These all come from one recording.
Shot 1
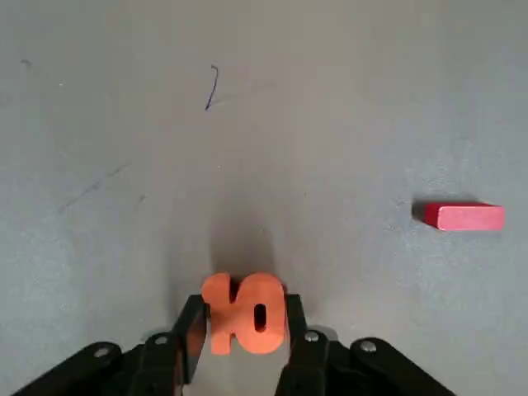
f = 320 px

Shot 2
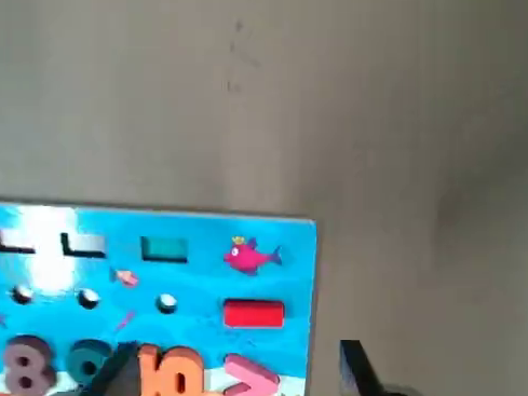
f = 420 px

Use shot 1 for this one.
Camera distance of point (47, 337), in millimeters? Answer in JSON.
{"result_mm": 161}
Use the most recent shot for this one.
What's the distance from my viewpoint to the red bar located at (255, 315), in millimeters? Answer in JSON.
{"result_mm": 225}
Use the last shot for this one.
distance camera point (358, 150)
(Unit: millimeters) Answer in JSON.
{"result_mm": 209}
